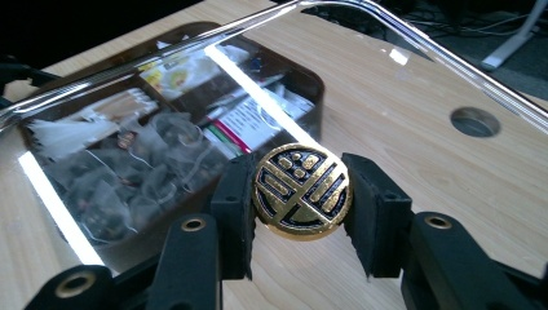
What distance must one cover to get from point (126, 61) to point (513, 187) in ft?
1.463

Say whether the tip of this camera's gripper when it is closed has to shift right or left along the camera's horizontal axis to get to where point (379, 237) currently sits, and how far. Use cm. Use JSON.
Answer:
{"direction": "right", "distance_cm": 1.8}

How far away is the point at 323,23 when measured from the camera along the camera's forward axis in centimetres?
48.4

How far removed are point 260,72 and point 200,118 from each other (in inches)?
3.54

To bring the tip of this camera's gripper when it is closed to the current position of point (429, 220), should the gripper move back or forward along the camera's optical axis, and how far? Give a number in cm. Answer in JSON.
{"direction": "back", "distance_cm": 4.5}

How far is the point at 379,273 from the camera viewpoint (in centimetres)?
7.6

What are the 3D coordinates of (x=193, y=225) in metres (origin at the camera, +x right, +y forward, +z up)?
(-0.020, 0.070, -0.018)

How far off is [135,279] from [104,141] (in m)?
0.244

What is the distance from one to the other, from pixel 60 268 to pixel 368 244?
282 mm

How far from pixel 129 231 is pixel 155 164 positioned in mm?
63

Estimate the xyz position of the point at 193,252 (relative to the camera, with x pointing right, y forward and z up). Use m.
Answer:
(-0.017, 0.059, -0.020)

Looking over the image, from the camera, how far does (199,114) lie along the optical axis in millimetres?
283

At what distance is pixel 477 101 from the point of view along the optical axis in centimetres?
33.2

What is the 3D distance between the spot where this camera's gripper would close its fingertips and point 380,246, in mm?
47

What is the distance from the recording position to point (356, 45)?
0.432 m

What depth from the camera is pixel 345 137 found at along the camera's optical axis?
1.028 feet

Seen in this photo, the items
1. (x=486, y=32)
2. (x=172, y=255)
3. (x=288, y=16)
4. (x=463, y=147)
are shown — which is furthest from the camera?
(x=486, y=32)

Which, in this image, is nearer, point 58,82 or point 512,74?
point 58,82

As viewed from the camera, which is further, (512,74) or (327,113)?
(512,74)

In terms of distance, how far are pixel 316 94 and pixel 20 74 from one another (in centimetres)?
41.5

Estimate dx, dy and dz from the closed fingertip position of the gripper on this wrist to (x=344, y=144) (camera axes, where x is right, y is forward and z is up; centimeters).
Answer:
(6.9, 19.5, 1.8)

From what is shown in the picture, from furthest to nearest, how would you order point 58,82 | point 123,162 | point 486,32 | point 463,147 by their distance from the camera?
1. point 486,32
2. point 58,82
3. point 463,147
4. point 123,162

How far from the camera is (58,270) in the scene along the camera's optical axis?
0.244m

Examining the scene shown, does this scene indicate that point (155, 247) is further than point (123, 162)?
No

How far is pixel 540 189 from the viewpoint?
25.4 cm

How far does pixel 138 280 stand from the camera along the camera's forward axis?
0.063 m

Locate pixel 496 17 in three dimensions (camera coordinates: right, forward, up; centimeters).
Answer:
(132.4, 165.4, 81.5)
